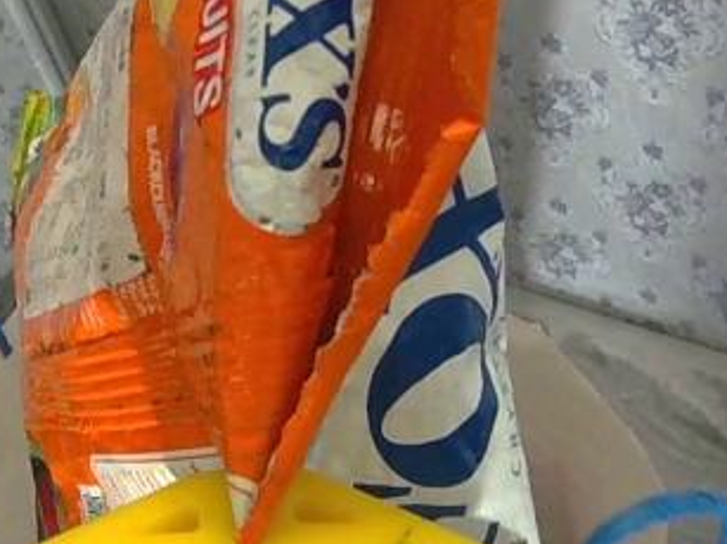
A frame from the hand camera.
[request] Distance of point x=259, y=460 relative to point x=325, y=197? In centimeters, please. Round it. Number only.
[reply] 2
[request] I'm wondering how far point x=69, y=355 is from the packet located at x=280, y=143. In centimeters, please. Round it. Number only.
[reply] 6
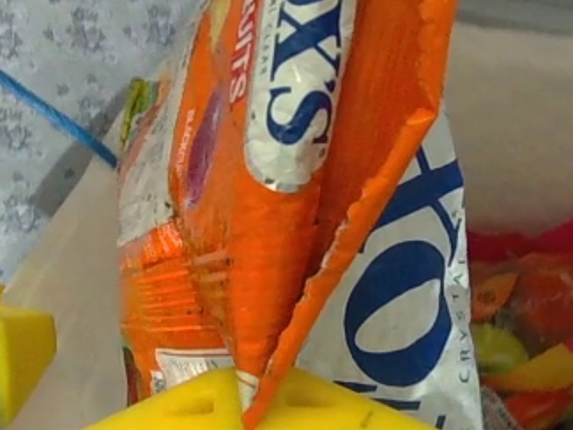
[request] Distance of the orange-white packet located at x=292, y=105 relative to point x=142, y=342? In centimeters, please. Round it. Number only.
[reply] 6
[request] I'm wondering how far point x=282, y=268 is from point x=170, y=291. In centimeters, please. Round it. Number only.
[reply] 4
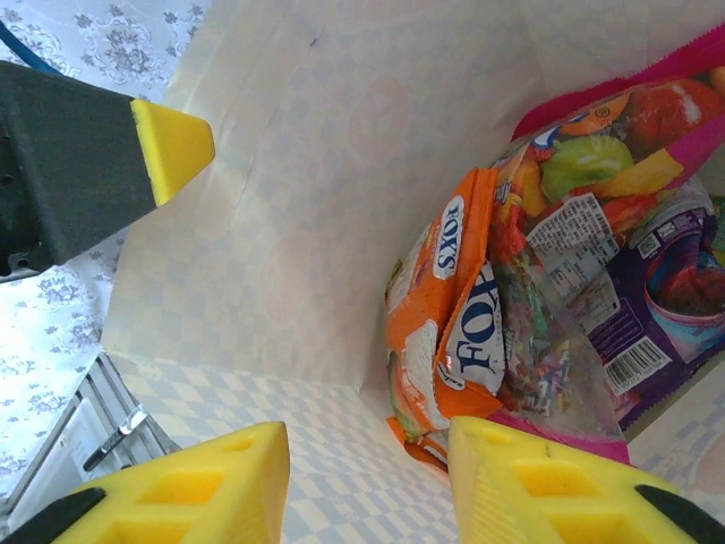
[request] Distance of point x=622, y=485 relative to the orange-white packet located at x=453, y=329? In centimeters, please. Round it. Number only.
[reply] 14
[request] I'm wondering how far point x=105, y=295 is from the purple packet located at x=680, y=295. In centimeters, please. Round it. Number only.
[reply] 63
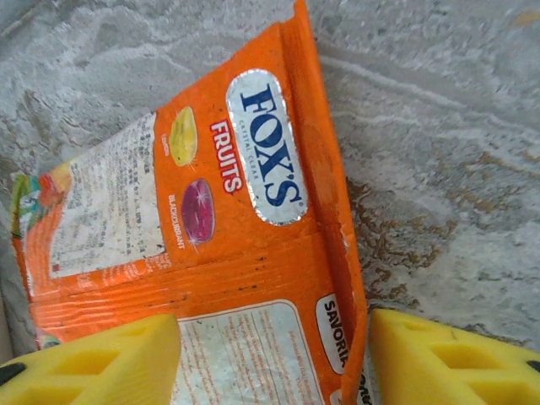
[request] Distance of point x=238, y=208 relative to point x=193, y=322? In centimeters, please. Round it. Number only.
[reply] 4
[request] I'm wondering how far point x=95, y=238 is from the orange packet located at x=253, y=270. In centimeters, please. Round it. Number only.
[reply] 6
